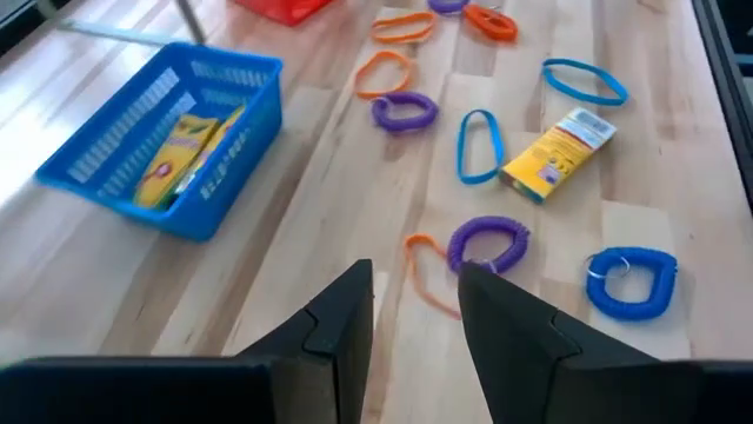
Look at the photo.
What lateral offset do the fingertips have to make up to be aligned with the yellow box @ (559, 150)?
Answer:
122 mm to the right
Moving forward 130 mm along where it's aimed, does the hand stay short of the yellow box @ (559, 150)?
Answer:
yes
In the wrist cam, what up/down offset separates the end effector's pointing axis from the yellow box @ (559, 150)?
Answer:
5 mm up
